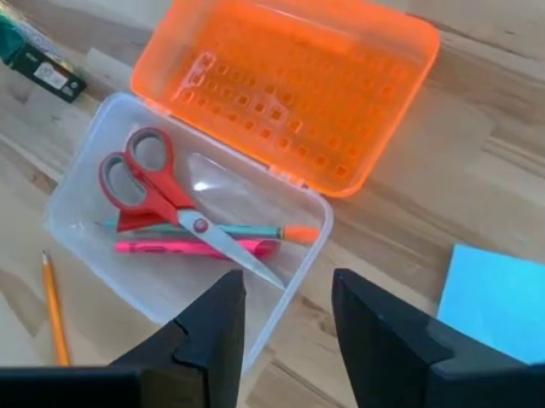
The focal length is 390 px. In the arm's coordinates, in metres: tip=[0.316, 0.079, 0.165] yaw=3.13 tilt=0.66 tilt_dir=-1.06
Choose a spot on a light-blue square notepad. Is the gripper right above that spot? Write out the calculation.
Light-blue square notepad: pixel (514, 301)
Going straight down, the gripper lands at: (365, 292)
Error right in the picture: about 0.089 m
Error up in the picture: about -0.005 m
Picture right, in the arm's axes = (cos(yaw), sin(yaw)) = (cos(3.13), sin(3.13)) = (-1.000, 0.012)
Picture up, in the arm's axes = (-sin(yaw), cos(yaw)) = (-0.012, -1.000)
Move = error right * picture right + error up * picture up = 0.089 * (-1.000, 0.012) + (-0.005) * (-0.012, -1.000) = (-0.089, 0.006) m
New position = tip + move = (0.316, 0.079) + (-0.089, 0.006) = (0.227, 0.085) m
Length of the move = sqrt((-0.089)^2 + 0.006^2) = 0.089 m
Lined up (within 0.02 m)? 0.089 >= 0.02, so no
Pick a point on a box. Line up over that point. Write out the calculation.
Box: pixel (235, 104)
Going straight down, the gripper lands at: (365, 292)
Error right in the picture: about -0.098 m
Error up in the picture: about 0.156 m
Picture right, in the arm's axes = (cos(yaw), sin(yaw)) = (cos(3.13), sin(3.13)) = (-1.000, 0.012)
Picture up, in the arm's axes = (-sin(yaw), cos(yaw)) = (-0.012, -1.000)
Move = error right * picture right + error up * picture up = -0.098 * (-1.000, 0.012) + 0.156 * (-0.012, -1.000) = (0.096, -0.157) m
New position = tip + move = (0.316, 0.079) + (0.096, -0.157) = (0.412, -0.078) m
Length of the move = sqrt(0.096^2 + (-0.157)^2) = 0.184 m
Lined up before moving (within 0.02 m)? 0.184 >= 0.02, so no
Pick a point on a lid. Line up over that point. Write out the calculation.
Lid: pixel (287, 74)
Going straight down, the gripper lands at: (365, 292)
Error right in the picture: about -0.053 m
Error up in the picture: about 0.176 m
Picture right, in the arm's axes = (cos(yaw), sin(yaw)) = (cos(3.13), sin(3.13)) = (-1.000, 0.012)
Picture up, in the arm's axes = (-sin(yaw), cos(yaw)) = (-0.012, -1.000)
Move = error right * picture right + error up * picture up = -0.053 * (-1.000, 0.012) + 0.176 * (-0.012, -1.000) = (0.051, -0.177) m
New position = tip + move = (0.316, 0.079) + (0.051, -0.177) = (0.367, -0.098) m
Length of the move = sqrt(0.051^2 + (-0.177)^2) = 0.184 m
Lined up before moving (within 0.02 m)? 0.184 >= 0.02, so no
